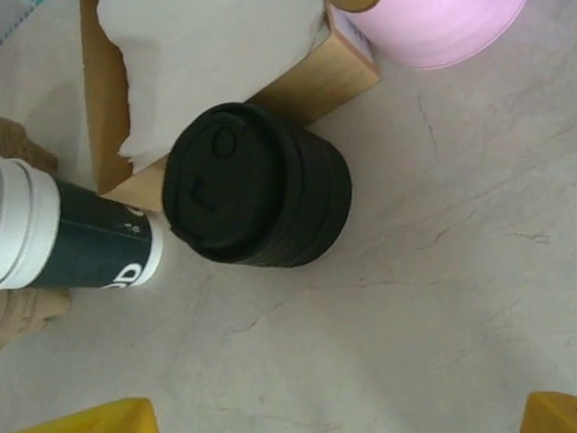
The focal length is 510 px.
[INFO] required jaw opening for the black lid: 7.8 cm
